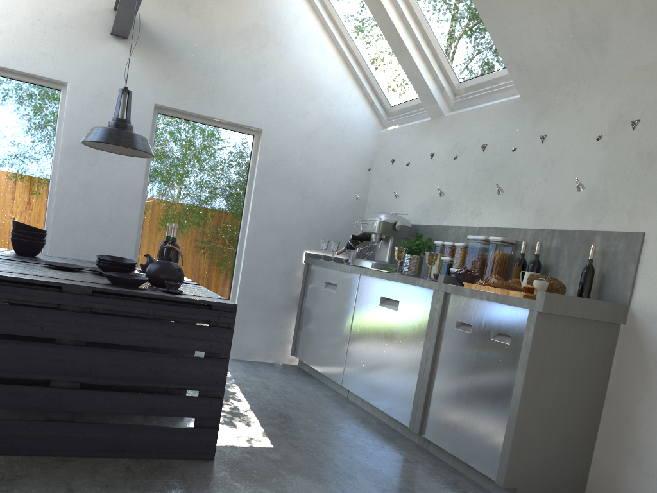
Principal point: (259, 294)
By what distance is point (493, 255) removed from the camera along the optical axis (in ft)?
12.0

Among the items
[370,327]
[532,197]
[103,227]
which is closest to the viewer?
[532,197]

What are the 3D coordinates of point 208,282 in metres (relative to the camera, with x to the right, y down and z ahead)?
(-0.47, -0.11, 5.16)

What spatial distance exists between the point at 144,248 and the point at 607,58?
11.7 feet

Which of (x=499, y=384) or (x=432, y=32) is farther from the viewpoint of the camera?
(x=432, y=32)

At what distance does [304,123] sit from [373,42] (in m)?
0.90

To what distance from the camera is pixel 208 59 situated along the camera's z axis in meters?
4.82

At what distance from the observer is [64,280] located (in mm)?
2596

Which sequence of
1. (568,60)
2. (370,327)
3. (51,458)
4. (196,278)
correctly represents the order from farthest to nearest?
(196,278) > (370,327) > (568,60) > (51,458)

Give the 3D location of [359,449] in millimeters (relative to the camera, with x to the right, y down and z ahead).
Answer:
(588, 919, 3338)

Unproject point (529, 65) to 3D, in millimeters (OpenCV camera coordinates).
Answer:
(1718, -1442, 3541)

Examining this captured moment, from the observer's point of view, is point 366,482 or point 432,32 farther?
point 432,32

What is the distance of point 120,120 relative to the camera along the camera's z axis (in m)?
3.28

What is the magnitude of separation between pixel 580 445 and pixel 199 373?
79.8 inches

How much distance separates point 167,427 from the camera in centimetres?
271

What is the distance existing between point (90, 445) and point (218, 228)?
287cm

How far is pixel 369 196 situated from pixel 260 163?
1.16 metres

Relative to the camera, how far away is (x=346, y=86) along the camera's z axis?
5.27 meters

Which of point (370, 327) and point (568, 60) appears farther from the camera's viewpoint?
point (370, 327)

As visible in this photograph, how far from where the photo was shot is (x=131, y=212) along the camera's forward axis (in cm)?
478

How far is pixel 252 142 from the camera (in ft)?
16.8

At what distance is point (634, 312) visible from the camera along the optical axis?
2860 millimetres

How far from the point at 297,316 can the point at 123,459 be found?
9.69ft
